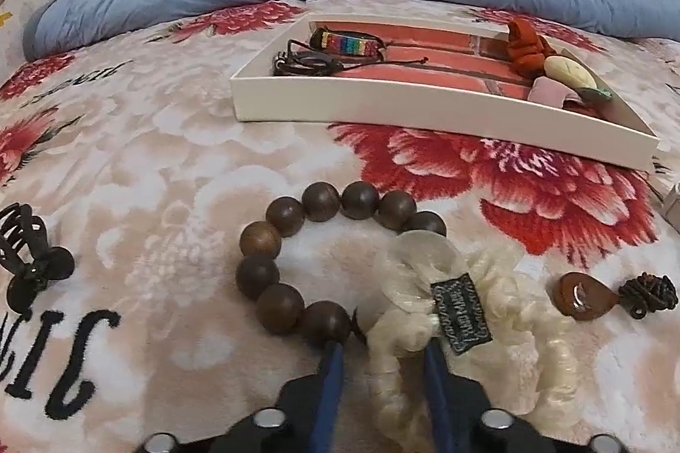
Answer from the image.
Prompt: Find the distance between the floral fleece blanket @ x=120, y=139 and the camera. Give it in centimeters. Round it.
Response: approximately 23 centimeters

Prompt: From this vantage point, how far off is the black label @ x=458, y=307, in centimeters? Round it.
Response: approximately 12 centimeters

Prompt: Compute the depth of the cream scrunchie in camera coordinates. Give it in centimeters. Round it.
Response: approximately 12 centimeters

Prompt: Planning a pinch grasp: is the black label @ x=458, y=307 narrower than the 2.5 centimeters finger gap?
Response: yes

Prompt: Estimate how far the floral fleece blanket @ x=120, y=139 lies from the black label @ x=458, y=307 in the physical scene. Give it in centimeters. Round it.
Response: approximately 28 centimeters

